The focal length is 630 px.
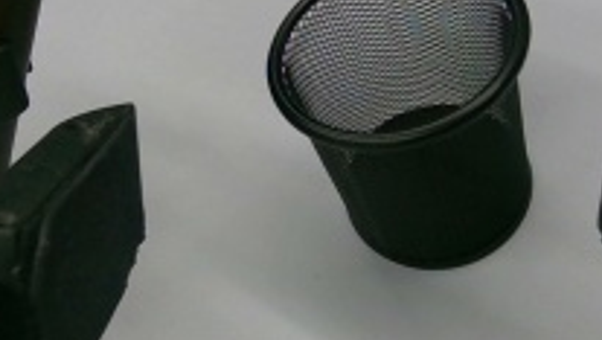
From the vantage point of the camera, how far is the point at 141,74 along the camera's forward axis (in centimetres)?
39.6

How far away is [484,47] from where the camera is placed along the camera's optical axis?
0.801 ft

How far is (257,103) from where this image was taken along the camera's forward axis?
13.82 inches

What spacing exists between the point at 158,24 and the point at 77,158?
0.362 m

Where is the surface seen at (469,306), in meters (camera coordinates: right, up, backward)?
(0.066, -0.053, -0.254)

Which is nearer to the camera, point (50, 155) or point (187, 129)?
point (50, 155)

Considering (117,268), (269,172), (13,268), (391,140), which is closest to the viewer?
(13,268)

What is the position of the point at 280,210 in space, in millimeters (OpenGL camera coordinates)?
(-9, -19, -307)

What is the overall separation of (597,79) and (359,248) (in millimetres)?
136

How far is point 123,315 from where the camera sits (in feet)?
0.994

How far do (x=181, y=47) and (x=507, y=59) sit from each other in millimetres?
254

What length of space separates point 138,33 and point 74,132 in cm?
35.7

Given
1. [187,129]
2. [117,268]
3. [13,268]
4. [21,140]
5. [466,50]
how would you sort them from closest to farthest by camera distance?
1. [13,268]
2. [117,268]
3. [466,50]
4. [187,129]
5. [21,140]

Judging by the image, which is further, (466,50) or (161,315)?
(161,315)

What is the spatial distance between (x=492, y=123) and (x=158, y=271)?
181mm

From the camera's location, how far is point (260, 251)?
0.298m

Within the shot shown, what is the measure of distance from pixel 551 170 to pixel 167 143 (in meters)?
0.201

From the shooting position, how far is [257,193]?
31.8 cm

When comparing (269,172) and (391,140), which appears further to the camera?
(269,172)

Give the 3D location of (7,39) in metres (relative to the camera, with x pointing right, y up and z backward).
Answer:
(-0.085, 0.038, -0.182)

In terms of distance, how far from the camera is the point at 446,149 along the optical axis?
0.651 ft

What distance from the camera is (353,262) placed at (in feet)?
0.918

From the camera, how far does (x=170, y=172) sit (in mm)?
343
